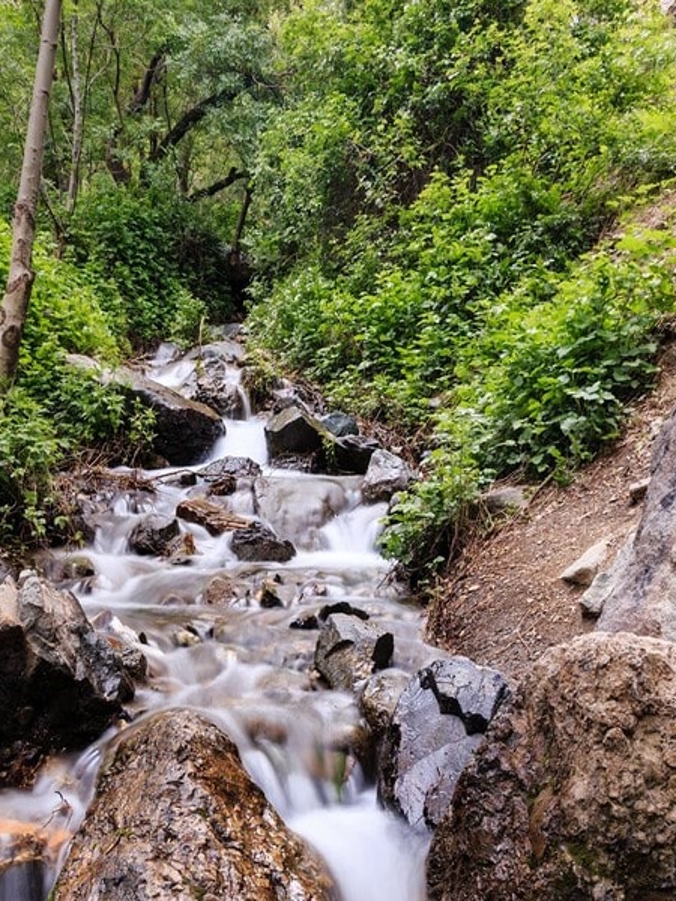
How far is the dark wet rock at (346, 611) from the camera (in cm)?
532.6
